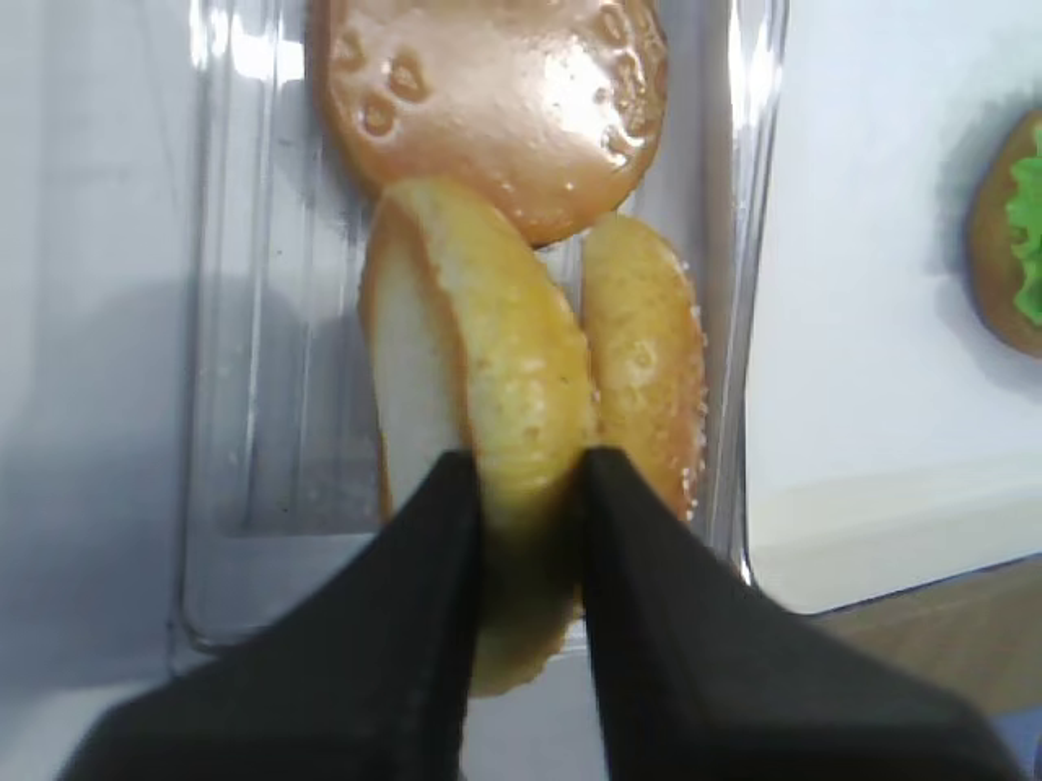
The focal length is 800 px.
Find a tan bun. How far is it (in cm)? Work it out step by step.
Position in the image: (529, 101)
Edge pixels: (326, 122), (661, 122)
Apparent span = 661 - 326 = 335 px
Real span: about 8.8 cm
Depth = focal length * real span / apparent span = 800 * 8.8 / 335 = 21.0 cm
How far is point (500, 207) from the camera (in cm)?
19.8
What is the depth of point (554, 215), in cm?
20.5
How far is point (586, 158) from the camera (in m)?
0.206
